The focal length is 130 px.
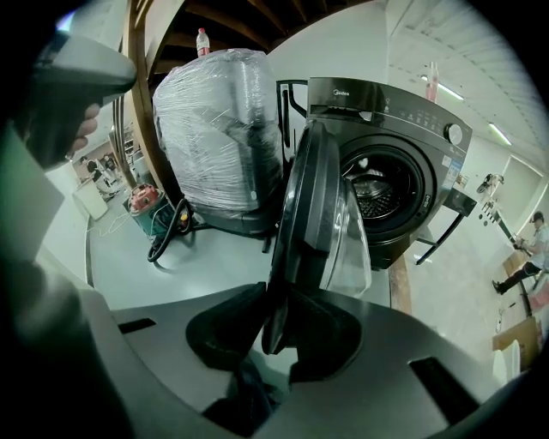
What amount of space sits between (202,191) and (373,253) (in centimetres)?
105.3

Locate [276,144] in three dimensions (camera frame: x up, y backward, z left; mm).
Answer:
(491, -759, -1)

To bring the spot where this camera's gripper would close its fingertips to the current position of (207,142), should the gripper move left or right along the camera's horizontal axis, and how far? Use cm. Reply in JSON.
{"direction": "left", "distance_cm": 32.6}

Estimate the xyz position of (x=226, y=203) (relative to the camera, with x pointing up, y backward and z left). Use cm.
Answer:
(10.5, -74.3, 29.6)

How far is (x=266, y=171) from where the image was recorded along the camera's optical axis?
28.22 inches

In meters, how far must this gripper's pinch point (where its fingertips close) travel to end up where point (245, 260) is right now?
0.75

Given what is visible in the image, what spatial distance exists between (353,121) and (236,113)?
1.545 feet

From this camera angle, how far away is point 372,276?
660 mm

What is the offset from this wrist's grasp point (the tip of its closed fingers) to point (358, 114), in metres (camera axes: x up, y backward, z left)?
(0.370, -0.175, -0.251)

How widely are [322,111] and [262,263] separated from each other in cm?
79.8

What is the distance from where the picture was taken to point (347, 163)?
398mm

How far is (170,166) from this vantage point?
975mm

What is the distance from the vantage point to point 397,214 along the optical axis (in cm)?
46.1

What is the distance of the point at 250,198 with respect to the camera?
2.342 feet

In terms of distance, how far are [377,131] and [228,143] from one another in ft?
1.91

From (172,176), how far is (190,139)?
76.2 cm

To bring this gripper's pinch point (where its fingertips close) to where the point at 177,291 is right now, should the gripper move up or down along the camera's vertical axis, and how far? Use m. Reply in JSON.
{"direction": "down", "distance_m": 0.384}

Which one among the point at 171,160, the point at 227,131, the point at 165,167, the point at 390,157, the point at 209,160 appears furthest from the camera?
the point at 165,167

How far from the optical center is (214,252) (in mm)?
845

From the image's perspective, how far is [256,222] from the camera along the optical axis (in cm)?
81.2

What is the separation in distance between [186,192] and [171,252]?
0.48m

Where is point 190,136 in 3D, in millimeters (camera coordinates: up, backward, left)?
(425, -516, 430)

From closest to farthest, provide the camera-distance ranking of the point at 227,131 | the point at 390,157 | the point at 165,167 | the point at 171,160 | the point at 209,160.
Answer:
the point at 390,157, the point at 227,131, the point at 209,160, the point at 171,160, the point at 165,167

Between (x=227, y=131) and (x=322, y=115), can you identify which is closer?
(x=322, y=115)

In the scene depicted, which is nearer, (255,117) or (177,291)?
(255,117)

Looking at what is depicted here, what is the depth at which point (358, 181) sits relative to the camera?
77.8 centimetres

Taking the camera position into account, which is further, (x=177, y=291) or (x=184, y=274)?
(x=184, y=274)
